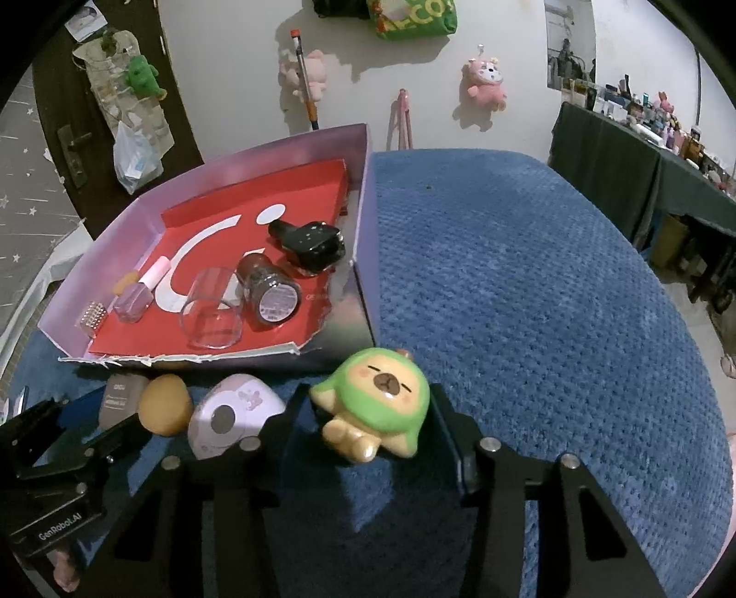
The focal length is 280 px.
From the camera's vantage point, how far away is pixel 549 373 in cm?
12.0

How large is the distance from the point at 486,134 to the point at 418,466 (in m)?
1.403

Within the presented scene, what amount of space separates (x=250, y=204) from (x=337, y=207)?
0.378 feet

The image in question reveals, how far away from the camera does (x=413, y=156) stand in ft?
1.062

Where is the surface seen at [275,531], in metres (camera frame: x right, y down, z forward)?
(-0.041, 0.092, 0.092)

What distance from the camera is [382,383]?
98mm

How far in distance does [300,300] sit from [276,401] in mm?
68

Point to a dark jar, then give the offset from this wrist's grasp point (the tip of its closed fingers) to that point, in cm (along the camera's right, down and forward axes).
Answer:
(269, 289), offset (-5.5, -5.3, 1.7)

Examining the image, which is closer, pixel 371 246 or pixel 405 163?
pixel 371 246

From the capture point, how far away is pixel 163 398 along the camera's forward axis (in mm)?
122

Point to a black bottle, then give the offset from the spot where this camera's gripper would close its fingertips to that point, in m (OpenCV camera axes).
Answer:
[308, 243], offset (-0.041, -0.086, 0.047)

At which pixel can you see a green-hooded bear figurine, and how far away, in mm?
[377,405], 94 mm

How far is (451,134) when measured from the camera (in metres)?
1.051

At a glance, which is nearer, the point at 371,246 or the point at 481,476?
the point at 481,476

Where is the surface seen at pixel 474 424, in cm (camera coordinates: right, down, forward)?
(3.5, 3.5, 8.6)

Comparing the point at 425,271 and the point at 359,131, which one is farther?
the point at 359,131

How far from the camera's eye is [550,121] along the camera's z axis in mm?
886

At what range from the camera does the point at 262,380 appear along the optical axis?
142 mm

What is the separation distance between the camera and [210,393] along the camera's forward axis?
0.114m

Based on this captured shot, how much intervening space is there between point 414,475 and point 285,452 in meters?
0.058
